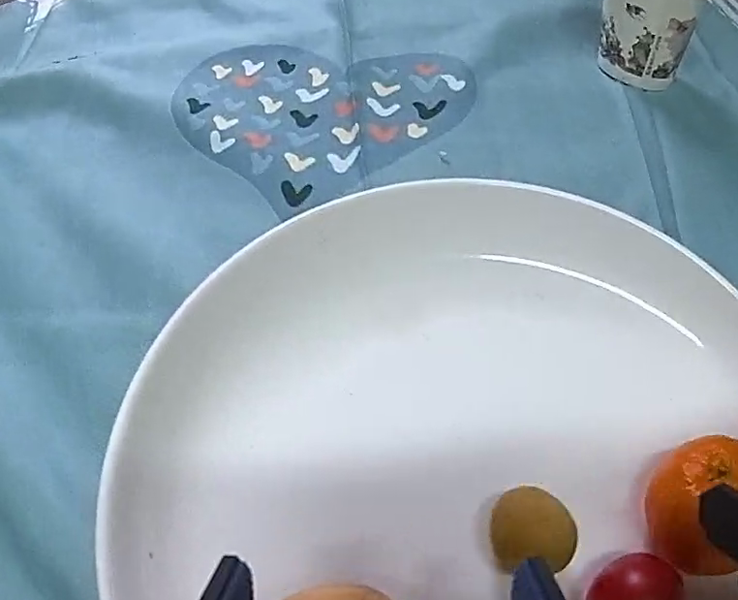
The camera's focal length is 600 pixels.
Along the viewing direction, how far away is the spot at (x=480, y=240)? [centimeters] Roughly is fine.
It's roughly 23 centimeters from the lens.

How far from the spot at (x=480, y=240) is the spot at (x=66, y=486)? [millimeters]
Around 181 millimeters, point to point.

